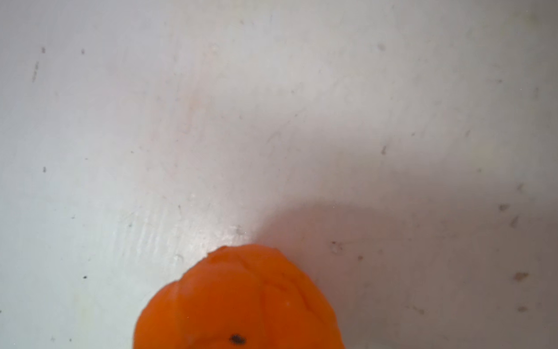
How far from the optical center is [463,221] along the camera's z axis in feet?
0.315

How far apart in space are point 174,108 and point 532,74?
12.2 centimetres

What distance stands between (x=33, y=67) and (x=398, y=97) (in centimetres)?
16.9

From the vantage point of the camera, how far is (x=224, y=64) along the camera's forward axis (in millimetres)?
118

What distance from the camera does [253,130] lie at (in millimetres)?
116

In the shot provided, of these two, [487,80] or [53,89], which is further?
[53,89]

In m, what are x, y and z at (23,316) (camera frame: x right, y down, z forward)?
(-0.150, 0.078, 0.164)

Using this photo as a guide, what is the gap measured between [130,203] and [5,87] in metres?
0.095

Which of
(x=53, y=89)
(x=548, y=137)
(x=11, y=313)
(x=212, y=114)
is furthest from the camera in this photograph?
(x=11, y=313)

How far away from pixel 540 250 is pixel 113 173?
16.4 cm

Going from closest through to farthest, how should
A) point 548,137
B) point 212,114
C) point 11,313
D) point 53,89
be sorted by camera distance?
point 548,137
point 212,114
point 53,89
point 11,313

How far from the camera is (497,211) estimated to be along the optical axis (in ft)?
0.307

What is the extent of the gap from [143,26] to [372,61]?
0.307ft

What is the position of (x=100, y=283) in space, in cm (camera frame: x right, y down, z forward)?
(-9.0, 5.1, 14.4)

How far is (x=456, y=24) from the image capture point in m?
0.096

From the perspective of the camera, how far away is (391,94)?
3.98 inches

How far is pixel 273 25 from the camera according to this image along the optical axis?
112 millimetres

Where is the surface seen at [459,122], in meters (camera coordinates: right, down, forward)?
(0.056, -0.014, 0.096)

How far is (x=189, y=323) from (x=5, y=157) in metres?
0.159

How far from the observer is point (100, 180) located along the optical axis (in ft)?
0.459

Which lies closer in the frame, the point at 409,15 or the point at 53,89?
the point at 409,15

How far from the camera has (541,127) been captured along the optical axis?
0.295 feet

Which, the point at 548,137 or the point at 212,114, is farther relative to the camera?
the point at 212,114
